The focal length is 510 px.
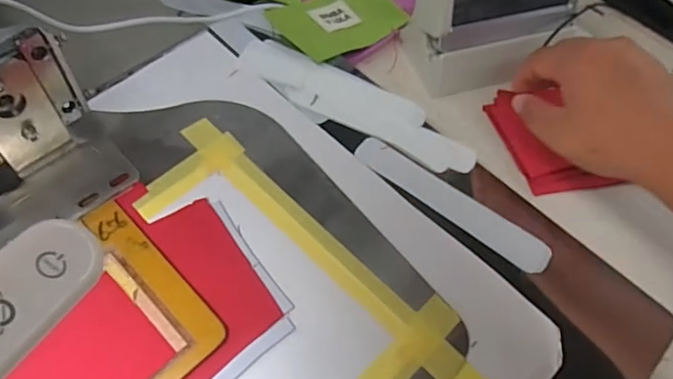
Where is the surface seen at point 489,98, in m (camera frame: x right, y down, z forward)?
(0.145, -0.087, 0.488)

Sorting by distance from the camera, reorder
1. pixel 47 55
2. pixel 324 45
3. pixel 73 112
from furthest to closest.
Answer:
pixel 324 45 → pixel 73 112 → pixel 47 55

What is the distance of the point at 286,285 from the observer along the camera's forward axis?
1.153 ft

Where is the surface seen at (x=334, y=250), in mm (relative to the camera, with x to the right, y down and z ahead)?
(-1, 45, 368)

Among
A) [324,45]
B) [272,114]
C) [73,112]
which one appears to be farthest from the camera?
[324,45]

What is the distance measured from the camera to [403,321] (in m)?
0.345

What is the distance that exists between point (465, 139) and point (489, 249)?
121 mm

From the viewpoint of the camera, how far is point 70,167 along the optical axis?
384 millimetres

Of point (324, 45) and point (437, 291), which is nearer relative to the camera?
point (437, 291)

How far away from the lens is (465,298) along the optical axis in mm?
358

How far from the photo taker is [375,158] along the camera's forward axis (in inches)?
16.43

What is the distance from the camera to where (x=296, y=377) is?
1.074ft

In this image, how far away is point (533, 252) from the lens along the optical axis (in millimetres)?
383

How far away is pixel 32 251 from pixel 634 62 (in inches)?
14.17

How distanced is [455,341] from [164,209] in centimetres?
22.9

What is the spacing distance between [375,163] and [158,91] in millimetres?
190

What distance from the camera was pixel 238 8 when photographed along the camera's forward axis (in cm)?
49.7

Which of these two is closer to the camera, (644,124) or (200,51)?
(644,124)

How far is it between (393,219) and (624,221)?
0.670 feet

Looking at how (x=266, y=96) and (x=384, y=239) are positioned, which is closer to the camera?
(x=384, y=239)

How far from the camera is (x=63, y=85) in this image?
34.4cm

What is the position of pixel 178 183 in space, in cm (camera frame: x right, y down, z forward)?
(-12.2, -0.5, 38.9)

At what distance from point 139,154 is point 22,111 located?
0.276ft
